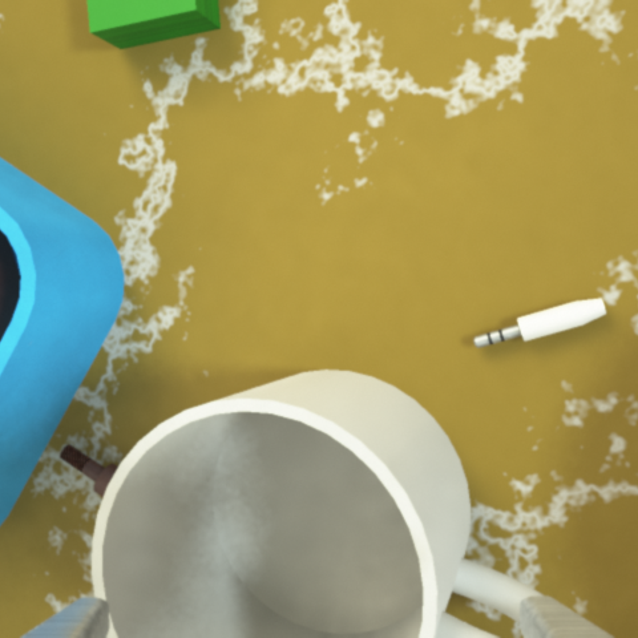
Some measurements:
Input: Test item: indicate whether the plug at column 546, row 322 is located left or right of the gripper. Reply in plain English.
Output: To grasp the plug at column 546, row 322, the jaws have to slide right.
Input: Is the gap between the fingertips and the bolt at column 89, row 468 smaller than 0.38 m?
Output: yes
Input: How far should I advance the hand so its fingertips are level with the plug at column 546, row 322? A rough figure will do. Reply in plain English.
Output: Depth-wise, along the approach, the plug at column 546, row 322 lies in front of the fingers by 0.10 m.
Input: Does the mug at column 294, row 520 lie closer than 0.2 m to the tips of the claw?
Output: yes
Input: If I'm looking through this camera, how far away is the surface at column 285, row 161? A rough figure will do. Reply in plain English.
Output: In camera coordinates, the surface at column 285, row 161 has a depth of 0.27 m.
